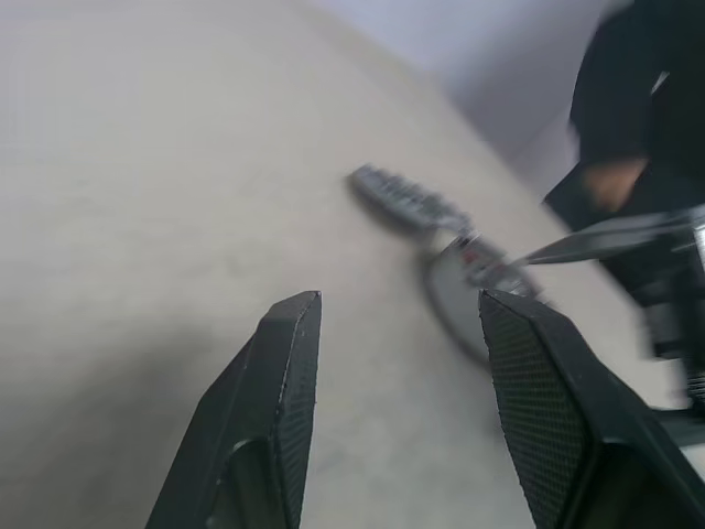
Query: What's the depth to the spot at x=393, y=343 in cm? Return JSON.
Result: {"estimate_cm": 20.2}
Query: Say the depth of the spot at x=6, y=306. [cm] Return JSON.
Result: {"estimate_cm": 11.1}
Query: Where along the depth axis is the spot at x=380, y=257, counting from the camera in cm? Return JSON.
Result: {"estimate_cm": 25.0}
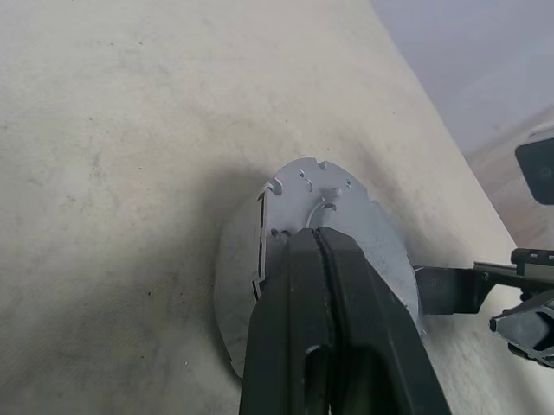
Query: What's the depth to the spot at x=37, y=42 in cm? Return JSON.
Result: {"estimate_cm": 11.5}
Query: Say the depth of the spot at x=353, y=308. [cm] Return JSON.
Result: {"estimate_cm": 6.3}
Query: Where along the depth axis is the spot at x=48, y=117, counting from the camera in cm? Return JSON.
Result: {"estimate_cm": 10.7}
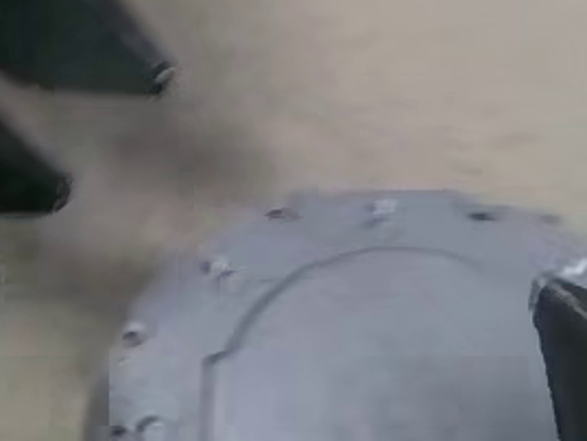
Query: What's the depth to the spot at x=193, y=147 in cm? Return JSON.
Result: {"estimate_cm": 18.3}
Query: Say the depth of the spot at x=465, y=219. [cm] Return JSON.
Result: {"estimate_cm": 13.5}
Query: Where along the depth axis is the spot at x=276, y=263, counting from the camera in cm? Return JSON.
Result: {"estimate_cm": 12.9}
